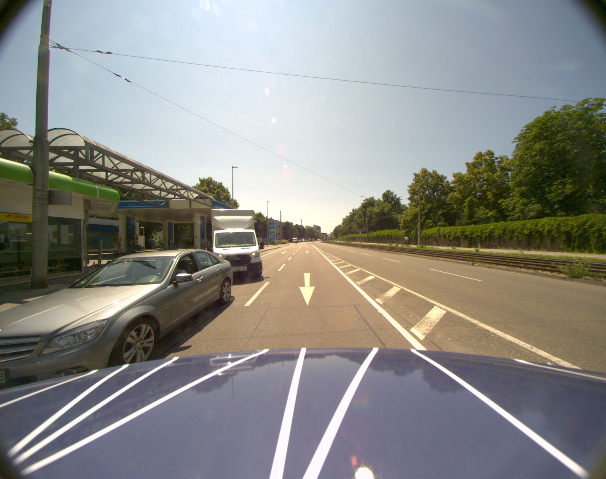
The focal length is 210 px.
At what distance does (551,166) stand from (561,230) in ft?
27.8

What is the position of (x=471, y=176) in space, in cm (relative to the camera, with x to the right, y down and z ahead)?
(2769, -1081, 3527)

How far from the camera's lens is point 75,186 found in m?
8.03

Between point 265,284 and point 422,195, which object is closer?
point 265,284

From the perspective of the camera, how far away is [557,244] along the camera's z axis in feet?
59.6

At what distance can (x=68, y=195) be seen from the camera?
7.10m

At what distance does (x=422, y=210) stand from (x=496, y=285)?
36687 mm

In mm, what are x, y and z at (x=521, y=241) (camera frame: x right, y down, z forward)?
(21533, -96, 21085)

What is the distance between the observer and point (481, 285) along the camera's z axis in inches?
288

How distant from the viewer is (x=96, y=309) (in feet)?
8.83

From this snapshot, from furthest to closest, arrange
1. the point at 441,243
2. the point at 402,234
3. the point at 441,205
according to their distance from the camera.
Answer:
the point at 402,234 → the point at 441,205 → the point at 441,243

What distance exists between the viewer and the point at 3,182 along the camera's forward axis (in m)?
6.09

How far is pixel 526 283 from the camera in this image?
7.65m

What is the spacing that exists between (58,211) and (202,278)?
8.81 m

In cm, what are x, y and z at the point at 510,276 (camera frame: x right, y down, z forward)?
(867, 145, 896)

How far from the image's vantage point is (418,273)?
9.70 meters

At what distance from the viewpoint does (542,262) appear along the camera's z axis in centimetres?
1361

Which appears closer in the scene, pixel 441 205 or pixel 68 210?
pixel 68 210

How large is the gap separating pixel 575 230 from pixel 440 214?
72.2ft

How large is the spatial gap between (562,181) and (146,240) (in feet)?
201

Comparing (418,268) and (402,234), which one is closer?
(418,268)

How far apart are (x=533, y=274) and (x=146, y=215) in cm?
3301

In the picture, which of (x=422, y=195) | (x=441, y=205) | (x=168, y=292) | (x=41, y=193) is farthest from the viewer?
(x=422, y=195)
